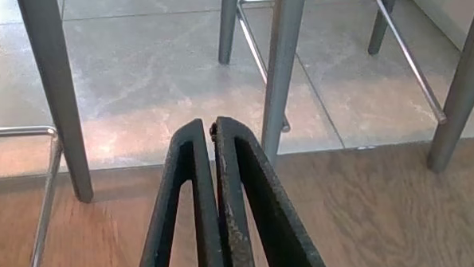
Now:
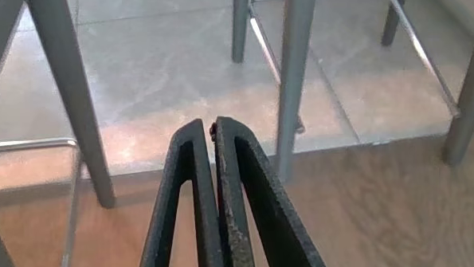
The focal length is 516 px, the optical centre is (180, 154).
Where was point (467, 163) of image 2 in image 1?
[451, 171]
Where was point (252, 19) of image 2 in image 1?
[241, 20]
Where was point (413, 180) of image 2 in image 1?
[397, 185]
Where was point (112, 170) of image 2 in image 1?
[92, 165]
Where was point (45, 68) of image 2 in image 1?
[29, 59]
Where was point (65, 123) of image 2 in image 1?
[45, 117]
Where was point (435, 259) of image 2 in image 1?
[418, 264]
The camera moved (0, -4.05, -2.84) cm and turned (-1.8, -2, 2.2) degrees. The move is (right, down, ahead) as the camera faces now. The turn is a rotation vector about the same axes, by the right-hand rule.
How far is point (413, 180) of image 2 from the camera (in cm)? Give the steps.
Match in image 1: (397, 185)
Lens distortion: small
With the camera's turn undone = (397, 185) rotated by (1.8, 2, -2.2) degrees = (419, 160)
Parallax in y = 160 - 180 = -20 px
Pixels from centre = 160 - 154 = 6 px
Depth = (focal length × move down - pixels from centre × move ahead) / parallax = (516 × (-4.05) - 6 × (-2.84)) / (-20) = (-2089.8 - (-17.04)) / (-20) = -2072.76 / (-20) = 103.6 cm
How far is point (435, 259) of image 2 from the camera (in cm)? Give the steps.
Match in image 1: (418, 264)
Lens distortion: small
With the camera's turn undone = (418, 264) rotated by (1.8, 2, -2.2) degrees = (443, 239)
Parallax in y = 239 - 259 = -20 px
Pixels from centre = 239 - 154 = 85 px
Depth = (focal length × move down - pixels from centre × move ahead) / parallax = (516 × (-4.05) - 85 × (-2.84)) / (-20) = (-2089.8 - (-241.4)) / (-20) = -1848.4 / (-20) = 92.4 cm
